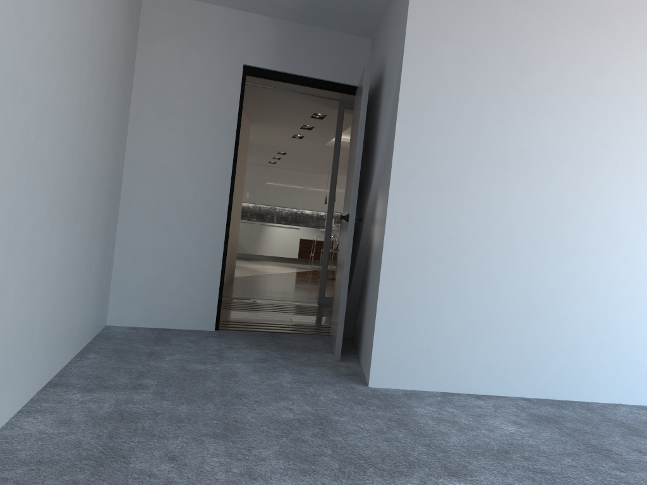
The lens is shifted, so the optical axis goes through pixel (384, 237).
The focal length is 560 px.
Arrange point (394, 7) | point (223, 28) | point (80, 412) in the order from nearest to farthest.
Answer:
point (80, 412), point (394, 7), point (223, 28)

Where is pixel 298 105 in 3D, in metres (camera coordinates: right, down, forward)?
(-1.14, -1.73, 7.35)

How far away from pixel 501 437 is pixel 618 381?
48.5 inches

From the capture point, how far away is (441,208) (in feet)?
10.5

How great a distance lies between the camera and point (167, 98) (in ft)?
13.7

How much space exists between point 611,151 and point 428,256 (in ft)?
4.23

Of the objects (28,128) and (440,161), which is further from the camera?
(440,161)

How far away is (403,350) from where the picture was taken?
10.4 ft

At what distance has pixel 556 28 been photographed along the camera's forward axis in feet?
10.8

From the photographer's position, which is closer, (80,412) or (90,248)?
(80,412)

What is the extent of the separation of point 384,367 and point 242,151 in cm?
602

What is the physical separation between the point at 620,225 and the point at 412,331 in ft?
4.67

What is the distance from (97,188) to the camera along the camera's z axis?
3.26m

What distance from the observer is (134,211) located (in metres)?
4.13

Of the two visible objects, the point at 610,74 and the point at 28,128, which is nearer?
the point at 28,128

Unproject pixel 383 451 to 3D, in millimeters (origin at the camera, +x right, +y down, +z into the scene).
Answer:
(-7, 850, 2196)

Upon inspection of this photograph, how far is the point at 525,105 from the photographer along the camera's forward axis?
3272 millimetres

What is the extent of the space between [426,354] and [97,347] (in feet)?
6.59

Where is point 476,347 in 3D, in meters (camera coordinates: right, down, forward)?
(0.53, 0.64, 3.24)

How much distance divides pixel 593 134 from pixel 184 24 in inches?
121

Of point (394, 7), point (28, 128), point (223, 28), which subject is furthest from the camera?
point (223, 28)

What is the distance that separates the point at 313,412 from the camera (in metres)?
2.60

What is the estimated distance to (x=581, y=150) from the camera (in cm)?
332
